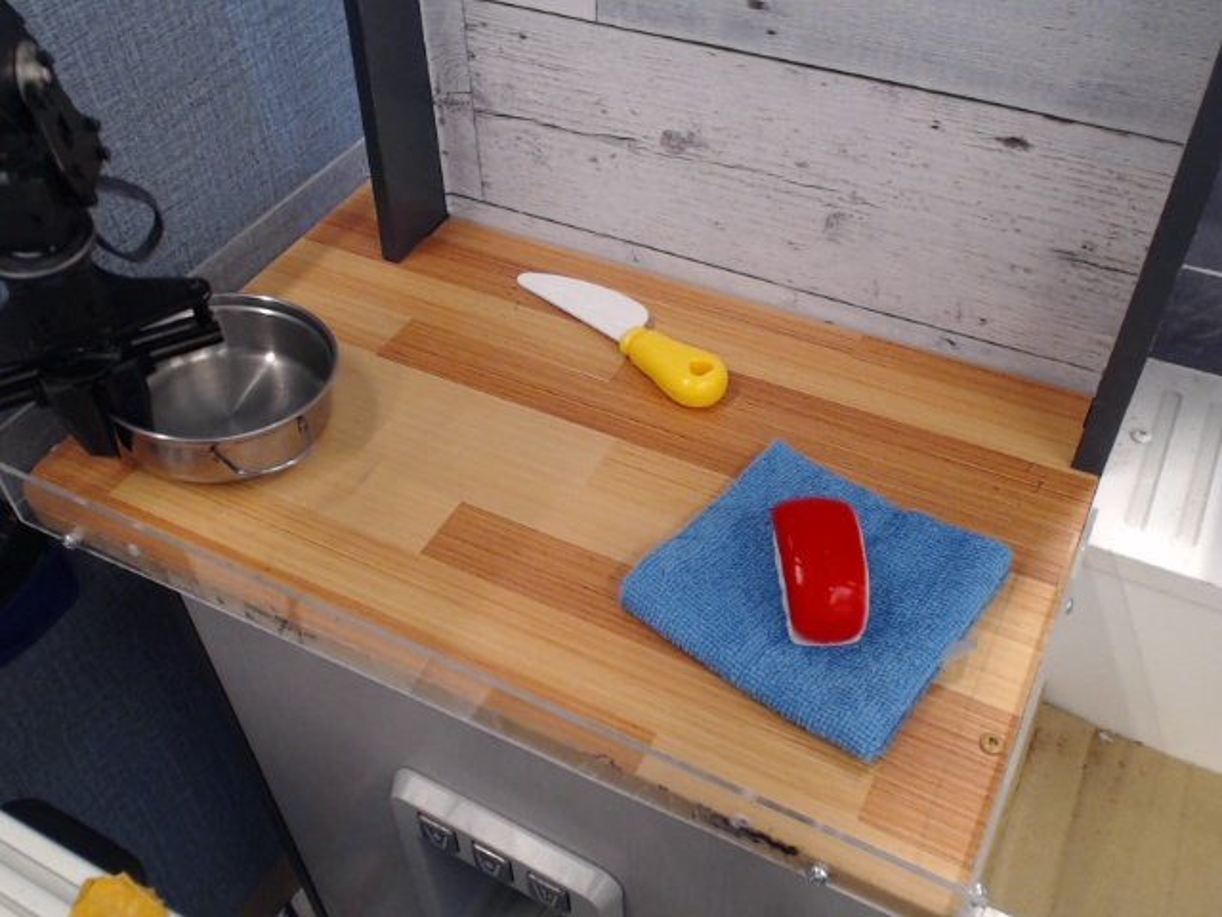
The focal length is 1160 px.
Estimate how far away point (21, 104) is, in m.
0.347
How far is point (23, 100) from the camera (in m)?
0.348
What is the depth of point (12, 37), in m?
0.341
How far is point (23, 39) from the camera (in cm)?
35.0
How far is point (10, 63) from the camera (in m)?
0.339
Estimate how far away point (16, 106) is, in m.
0.343
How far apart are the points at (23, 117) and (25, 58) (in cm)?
1.8
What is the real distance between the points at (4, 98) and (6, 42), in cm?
1.7
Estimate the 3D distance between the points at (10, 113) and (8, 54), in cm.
1.7
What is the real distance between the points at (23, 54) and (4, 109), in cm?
2.3
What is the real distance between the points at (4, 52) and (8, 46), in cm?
0.4
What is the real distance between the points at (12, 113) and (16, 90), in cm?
0.7
